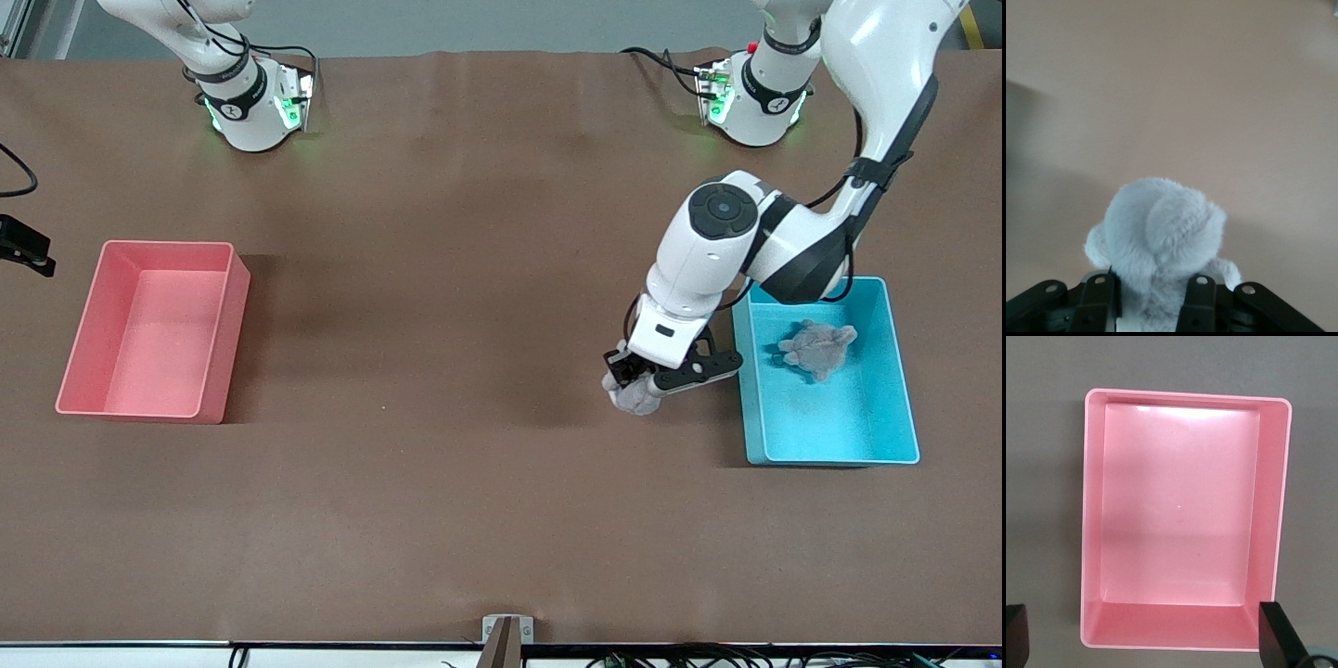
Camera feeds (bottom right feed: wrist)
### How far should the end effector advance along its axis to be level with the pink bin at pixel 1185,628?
34.9 cm.

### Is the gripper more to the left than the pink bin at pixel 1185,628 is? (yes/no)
Yes.

